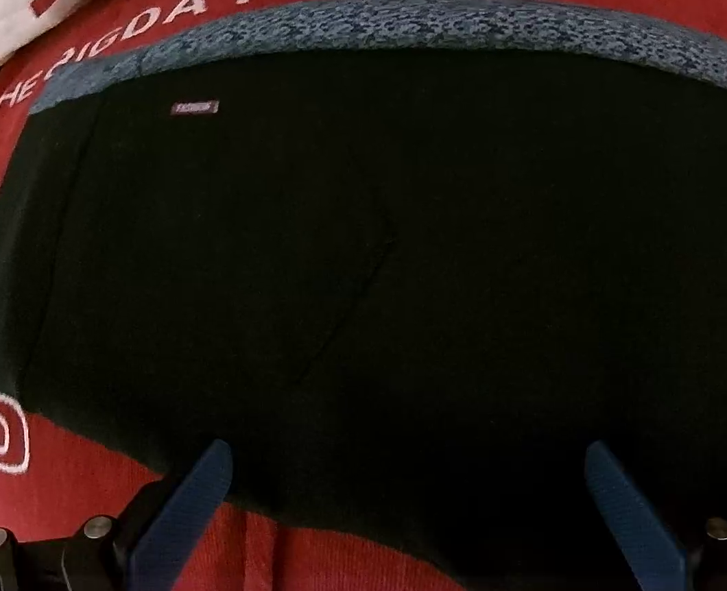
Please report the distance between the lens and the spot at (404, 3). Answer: 125 millimetres
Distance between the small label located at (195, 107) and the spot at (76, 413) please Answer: 126 millimetres
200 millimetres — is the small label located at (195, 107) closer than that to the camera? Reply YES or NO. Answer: YES
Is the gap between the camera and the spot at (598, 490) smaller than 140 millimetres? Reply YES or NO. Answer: YES
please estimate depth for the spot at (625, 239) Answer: 101 millimetres
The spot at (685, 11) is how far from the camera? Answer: 132 millimetres
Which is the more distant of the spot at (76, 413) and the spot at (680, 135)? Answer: the spot at (76, 413)
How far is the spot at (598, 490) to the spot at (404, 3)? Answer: 166 millimetres
